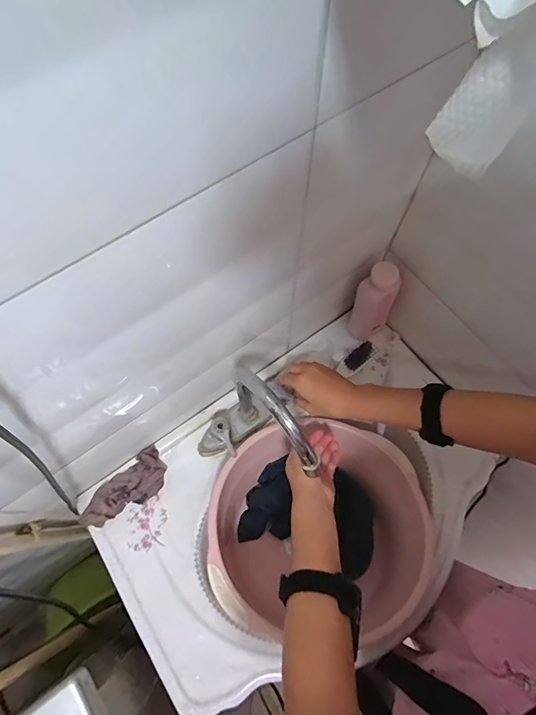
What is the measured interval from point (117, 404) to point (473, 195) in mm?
541

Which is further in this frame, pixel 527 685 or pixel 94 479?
pixel 94 479

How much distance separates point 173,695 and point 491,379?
631 millimetres

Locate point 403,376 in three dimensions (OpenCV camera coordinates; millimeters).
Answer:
(253, 36, 744)

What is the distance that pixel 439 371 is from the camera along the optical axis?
711mm

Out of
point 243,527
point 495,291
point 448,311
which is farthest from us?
point 243,527

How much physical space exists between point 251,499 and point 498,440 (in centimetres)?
42.0

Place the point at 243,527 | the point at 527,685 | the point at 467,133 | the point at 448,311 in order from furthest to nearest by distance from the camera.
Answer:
1. the point at 243,527
2. the point at 448,311
3. the point at 527,685
4. the point at 467,133

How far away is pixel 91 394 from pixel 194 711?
451mm

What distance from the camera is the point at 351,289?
65.2cm

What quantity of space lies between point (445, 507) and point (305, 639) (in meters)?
0.387

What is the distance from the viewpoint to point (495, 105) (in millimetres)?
174

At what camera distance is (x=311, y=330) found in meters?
0.683

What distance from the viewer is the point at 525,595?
46.7 cm

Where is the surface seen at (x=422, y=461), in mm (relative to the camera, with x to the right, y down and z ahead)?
(260, 174, 670)

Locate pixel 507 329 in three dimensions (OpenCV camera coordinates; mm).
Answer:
(312, -36, 520)

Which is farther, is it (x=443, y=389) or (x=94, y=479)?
(x=94, y=479)

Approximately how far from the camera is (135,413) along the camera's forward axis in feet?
2.019

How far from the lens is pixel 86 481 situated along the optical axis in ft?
2.059

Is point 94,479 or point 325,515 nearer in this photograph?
point 325,515

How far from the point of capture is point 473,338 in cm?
58.0

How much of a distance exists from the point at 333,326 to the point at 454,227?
0.290 meters

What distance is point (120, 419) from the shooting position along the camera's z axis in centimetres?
60.8
